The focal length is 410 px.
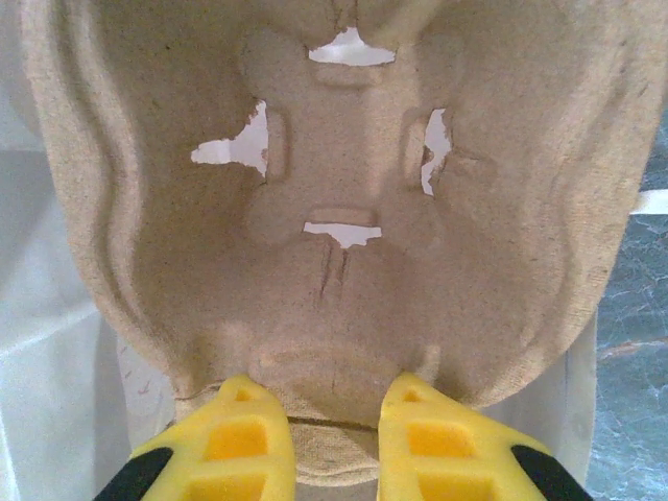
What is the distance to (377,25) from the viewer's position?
0.10m

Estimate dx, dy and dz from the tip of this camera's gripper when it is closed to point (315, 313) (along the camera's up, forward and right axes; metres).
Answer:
(0.020, 0.003, -0.006)

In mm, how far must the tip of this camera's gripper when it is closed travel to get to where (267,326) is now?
24

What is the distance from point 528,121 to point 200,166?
0.236ft

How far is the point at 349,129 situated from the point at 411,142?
0.02 m

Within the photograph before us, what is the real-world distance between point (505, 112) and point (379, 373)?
0.06 metres

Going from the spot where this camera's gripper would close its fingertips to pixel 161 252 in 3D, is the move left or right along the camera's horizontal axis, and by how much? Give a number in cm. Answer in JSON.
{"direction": "left", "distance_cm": 4.0}

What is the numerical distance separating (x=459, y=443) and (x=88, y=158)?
8.3 cm

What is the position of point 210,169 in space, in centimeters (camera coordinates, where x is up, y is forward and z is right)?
(1.9, 9.9, -3.1)

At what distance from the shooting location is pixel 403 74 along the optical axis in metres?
0.11

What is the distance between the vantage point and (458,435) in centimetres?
7.0

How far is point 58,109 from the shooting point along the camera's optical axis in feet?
0.23

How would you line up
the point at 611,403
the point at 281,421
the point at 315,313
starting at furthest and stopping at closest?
the point at 611,403 → the point at 315,313 → the point at 281,421

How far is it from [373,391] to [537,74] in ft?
0.23

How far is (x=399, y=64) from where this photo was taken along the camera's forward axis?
10.5cm

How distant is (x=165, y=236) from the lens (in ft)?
0.30

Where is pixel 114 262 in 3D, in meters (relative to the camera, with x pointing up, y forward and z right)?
(-0.003, 0.082, -0.046)

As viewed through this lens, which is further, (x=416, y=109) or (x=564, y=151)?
(x=416, y=109)

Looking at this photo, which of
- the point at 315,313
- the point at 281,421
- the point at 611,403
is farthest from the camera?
the point at 611,403

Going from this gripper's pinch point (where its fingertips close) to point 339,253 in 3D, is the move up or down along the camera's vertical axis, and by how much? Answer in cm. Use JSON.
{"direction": "up", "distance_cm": 3.4}

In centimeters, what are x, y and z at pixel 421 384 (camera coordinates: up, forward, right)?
(-2.8, 8.3, 1.7)

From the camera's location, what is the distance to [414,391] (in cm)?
8.1

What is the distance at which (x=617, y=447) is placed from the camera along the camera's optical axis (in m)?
0.24

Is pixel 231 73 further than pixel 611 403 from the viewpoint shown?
No

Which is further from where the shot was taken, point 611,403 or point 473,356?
point 611,403

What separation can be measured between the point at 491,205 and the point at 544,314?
0.03 metres

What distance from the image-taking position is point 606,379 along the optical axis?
0.24 meters
